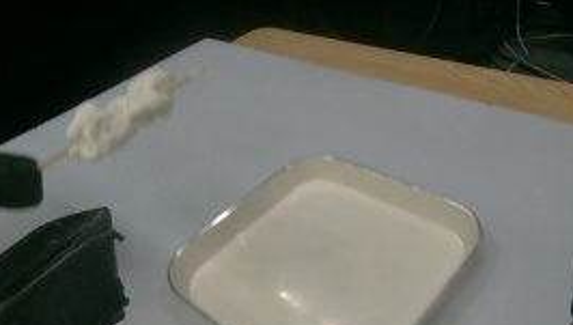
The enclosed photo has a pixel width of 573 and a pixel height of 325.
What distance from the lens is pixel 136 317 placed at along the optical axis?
0.923 feet

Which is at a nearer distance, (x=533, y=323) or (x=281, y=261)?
(x=533, y=323)

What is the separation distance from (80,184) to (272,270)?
0.722ft

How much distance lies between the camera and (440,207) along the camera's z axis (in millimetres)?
288

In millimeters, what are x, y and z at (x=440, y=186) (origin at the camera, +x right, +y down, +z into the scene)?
(108, 17, 326)

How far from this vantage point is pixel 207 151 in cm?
42.1

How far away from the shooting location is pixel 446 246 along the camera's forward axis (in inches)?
10.90

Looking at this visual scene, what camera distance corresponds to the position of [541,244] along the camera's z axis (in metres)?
0.268

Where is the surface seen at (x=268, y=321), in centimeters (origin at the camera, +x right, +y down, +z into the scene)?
(-1.0, 9.0, 25.9)

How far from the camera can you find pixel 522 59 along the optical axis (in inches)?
66.95

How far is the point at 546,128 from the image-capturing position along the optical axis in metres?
0.357

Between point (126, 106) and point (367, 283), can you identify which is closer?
point (126, 106)

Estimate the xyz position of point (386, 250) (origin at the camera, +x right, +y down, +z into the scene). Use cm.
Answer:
(6.2, 5.5, 28.4)

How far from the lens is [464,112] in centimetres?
39.4

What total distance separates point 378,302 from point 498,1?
1.759 meters

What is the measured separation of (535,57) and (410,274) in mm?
1705

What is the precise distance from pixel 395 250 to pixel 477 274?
4.9 centimetres

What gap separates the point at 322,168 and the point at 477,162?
0.113 metres

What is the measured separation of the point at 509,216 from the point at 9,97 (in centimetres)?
86.8

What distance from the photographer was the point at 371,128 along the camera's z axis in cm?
40.1

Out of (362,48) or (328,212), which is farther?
(362,48)

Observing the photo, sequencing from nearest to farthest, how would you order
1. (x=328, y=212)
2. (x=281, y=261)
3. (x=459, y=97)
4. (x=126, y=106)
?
(x=126, y=106), (x=281, y=261), (x=328, y=212), (x=459, y=97)

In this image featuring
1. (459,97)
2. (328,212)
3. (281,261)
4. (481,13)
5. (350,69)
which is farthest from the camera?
(481,13)
